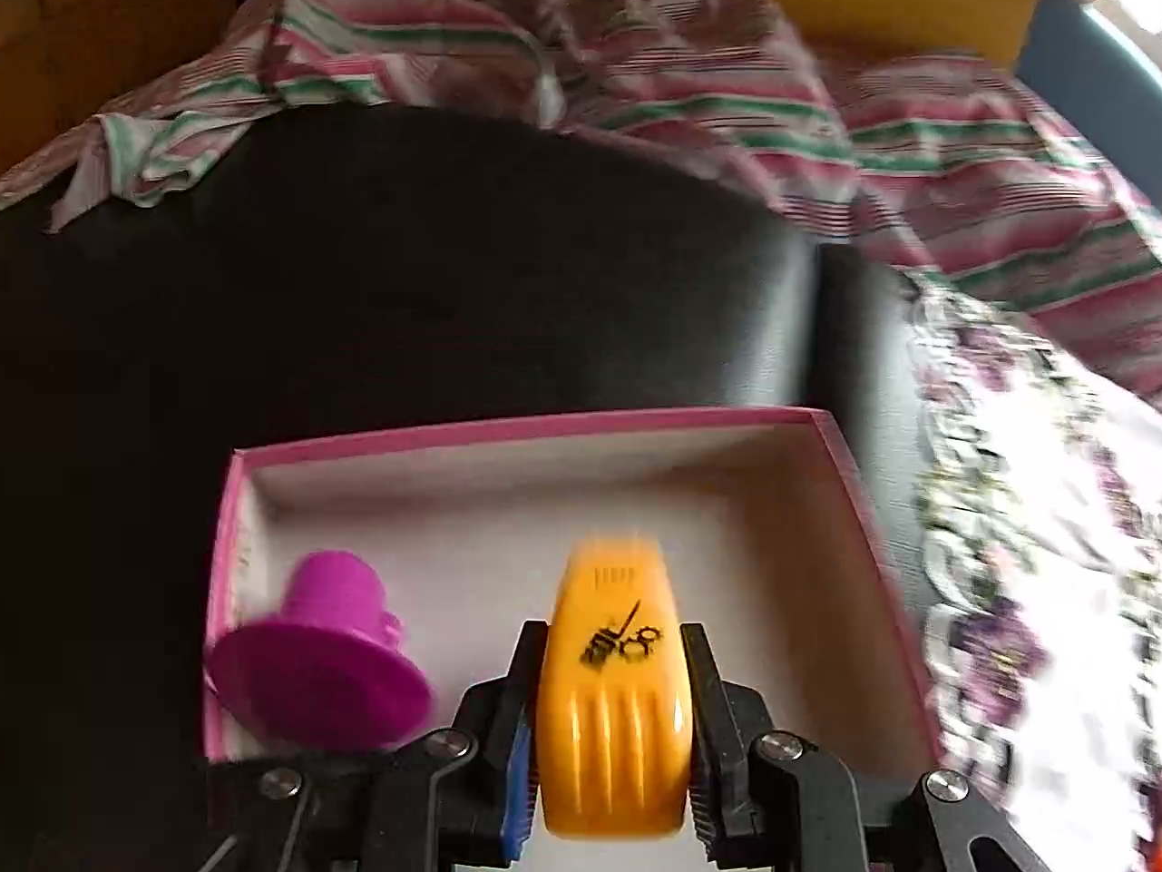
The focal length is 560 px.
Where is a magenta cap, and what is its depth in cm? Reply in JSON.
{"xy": [319, 673], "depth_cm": 10.4}
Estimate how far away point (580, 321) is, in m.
0.233
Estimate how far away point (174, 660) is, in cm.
13.7
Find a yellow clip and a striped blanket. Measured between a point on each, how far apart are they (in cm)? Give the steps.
Yellow clip: at (616, 730), depth ≈ 8.4 cm
Striped blanket: at (929, 161), depth ≈ 42.0 cm
Offset across the image ≈ 48.9 cm
Depth offset = 42.0 - 8.4 = 33.6 cm
Straight-line distance = sqrt(offset across the image^2 + depth offset^2) = sqrt(48.9^2 + 33.6^2) = 59.3 cm
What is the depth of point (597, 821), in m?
0.083
